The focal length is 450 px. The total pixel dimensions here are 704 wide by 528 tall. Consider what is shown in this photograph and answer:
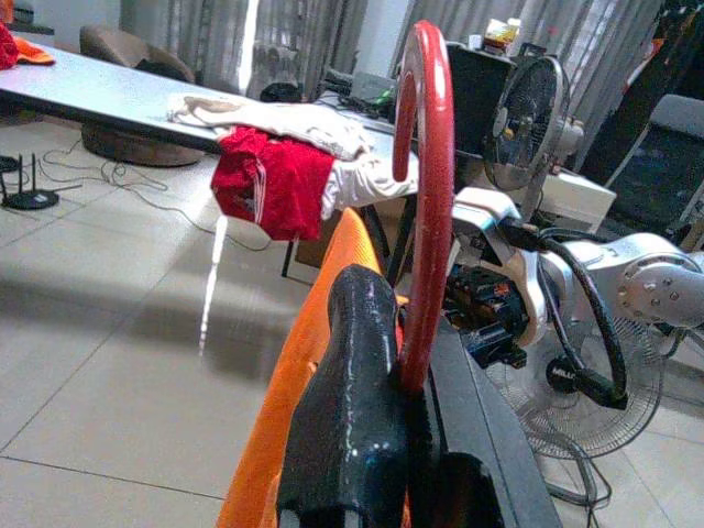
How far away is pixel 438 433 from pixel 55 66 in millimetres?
1302

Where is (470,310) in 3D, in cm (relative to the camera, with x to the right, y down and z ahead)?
(7.2, 2.9, 28.0)

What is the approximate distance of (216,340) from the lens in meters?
1.334

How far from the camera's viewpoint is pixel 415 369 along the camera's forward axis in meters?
0.064

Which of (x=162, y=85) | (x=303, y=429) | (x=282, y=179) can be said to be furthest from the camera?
(x=162, y=85)

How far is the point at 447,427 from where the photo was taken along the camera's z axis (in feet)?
0.196

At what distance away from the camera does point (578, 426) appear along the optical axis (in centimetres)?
116.8

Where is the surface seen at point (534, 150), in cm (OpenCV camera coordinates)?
(53.8, -34.8, 133.7)

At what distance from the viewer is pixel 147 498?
88.1cm

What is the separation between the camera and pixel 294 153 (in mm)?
875

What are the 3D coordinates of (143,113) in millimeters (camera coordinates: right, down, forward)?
(-417, -297, 865)

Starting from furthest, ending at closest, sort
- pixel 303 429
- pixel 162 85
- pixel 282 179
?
pixel 162 85 > pixel 282 179 > pixel 303 429

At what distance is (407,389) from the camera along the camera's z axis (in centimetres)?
6.5

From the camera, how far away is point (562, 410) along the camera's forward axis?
116.8 cm

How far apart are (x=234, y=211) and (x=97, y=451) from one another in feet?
1.909

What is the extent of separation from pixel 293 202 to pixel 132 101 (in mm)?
420

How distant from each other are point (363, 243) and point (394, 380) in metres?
0.087

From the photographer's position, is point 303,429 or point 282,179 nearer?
point 303,429

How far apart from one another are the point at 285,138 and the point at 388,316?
0.880 m

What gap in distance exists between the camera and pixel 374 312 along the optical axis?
8.1 cm

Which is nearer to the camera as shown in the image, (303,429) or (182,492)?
(303,429)

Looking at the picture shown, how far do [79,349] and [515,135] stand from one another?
141.3 centimetres
